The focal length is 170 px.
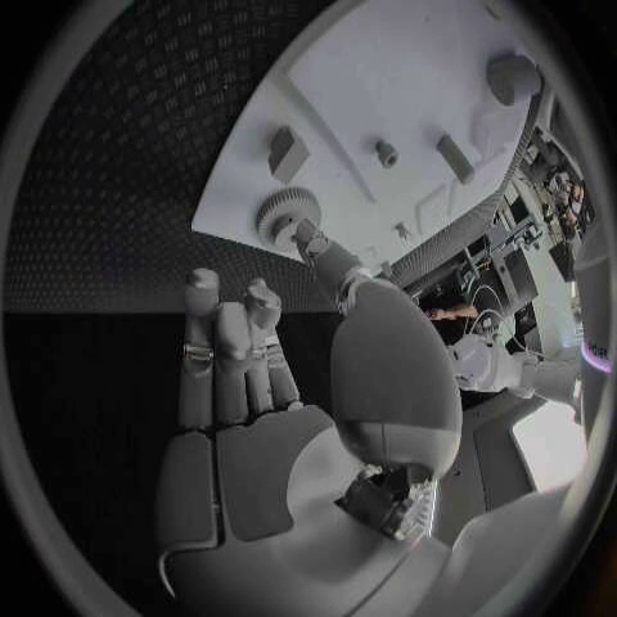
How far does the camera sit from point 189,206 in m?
0.108

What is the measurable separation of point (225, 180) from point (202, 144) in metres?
0.027

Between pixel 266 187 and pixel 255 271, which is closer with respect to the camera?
pixel 266 187

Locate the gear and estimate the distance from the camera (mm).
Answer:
(287,214), 133 mm

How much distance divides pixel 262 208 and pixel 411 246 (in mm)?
329

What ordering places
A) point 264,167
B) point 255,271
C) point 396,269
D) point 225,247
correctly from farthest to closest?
1. point 396,269
2. point 255,271
3. point 225,247
4. point 264,167

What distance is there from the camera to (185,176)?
0.088 metres

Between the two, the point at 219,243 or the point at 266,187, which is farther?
the point at 219,243

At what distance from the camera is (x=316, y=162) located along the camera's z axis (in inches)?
4.47

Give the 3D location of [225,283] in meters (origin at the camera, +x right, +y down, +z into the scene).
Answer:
(-0.103, -0.026, 0.216)

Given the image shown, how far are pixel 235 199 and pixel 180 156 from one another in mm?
50

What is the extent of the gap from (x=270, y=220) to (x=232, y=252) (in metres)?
0.064

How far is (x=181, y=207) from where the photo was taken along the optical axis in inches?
4.14

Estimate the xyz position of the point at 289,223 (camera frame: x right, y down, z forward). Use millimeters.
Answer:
(-11, -55, 135)

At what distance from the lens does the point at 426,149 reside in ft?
0.355

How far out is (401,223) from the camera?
22.5 centimetres

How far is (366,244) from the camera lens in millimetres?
255

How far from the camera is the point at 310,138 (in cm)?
9.5
